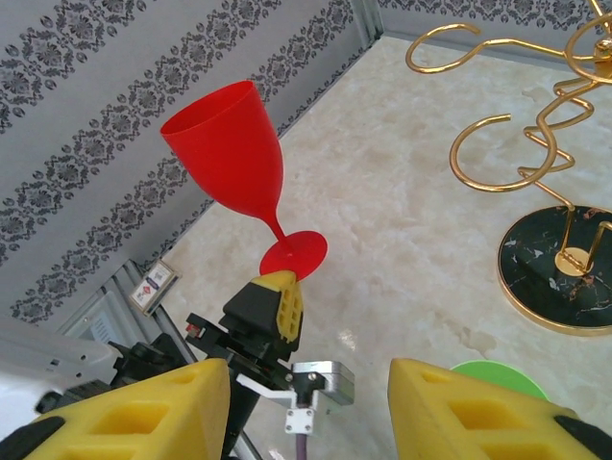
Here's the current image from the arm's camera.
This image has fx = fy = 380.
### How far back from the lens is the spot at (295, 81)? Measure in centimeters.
It's roughly 81.7 cm from the lens.

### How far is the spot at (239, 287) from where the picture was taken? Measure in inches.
Estimated at 24.1 in.

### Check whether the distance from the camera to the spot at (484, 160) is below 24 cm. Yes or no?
no

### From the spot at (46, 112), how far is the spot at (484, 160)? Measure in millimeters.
Straight line: 654 mm.

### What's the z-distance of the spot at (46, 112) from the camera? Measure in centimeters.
Looks like 56.1 cm.

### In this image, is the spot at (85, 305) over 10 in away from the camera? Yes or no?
yes

